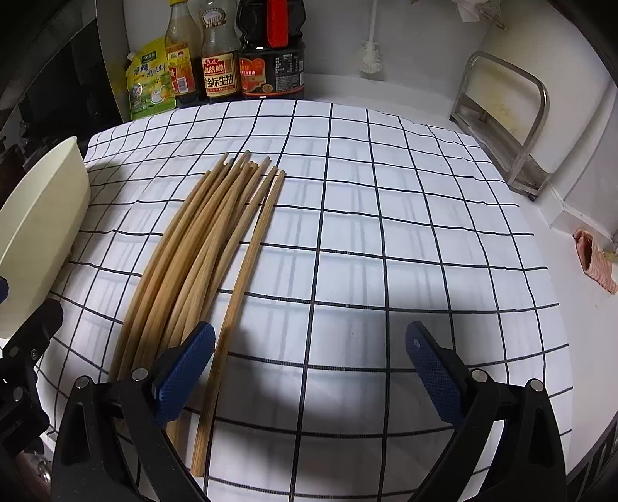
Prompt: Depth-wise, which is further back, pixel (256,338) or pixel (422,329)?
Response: pixel (256,338)

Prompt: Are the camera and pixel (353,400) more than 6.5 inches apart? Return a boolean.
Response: False

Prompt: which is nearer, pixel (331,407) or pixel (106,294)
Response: pixel (331,407)

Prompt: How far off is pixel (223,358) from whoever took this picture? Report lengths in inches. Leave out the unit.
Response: 4.7

